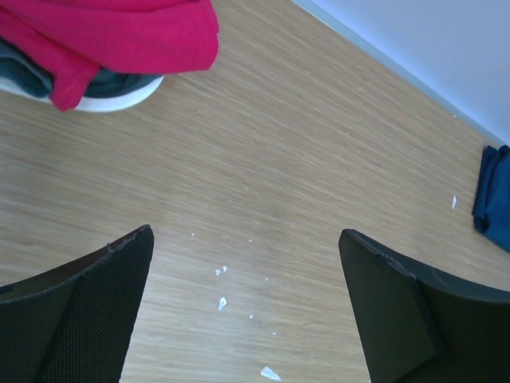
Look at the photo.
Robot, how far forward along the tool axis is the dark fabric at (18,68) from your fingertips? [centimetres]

14.2 centimetres

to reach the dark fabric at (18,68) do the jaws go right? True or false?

false

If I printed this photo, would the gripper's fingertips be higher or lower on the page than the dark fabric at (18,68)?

lower

